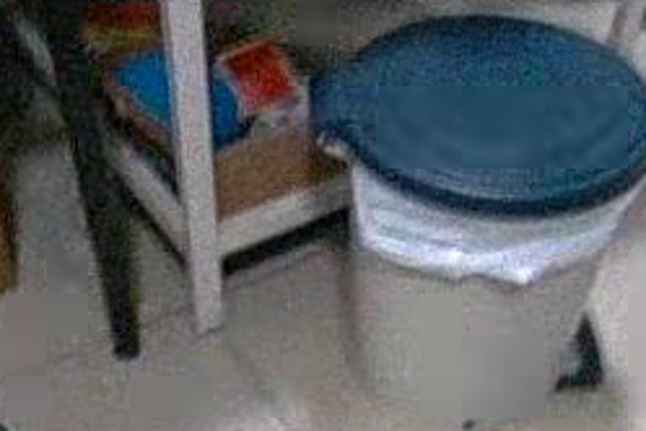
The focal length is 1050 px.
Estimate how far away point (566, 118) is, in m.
0.78
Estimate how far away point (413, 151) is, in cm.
76.4
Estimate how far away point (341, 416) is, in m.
1.00
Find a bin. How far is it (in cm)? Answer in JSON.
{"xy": [494, 141], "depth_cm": 76.7}
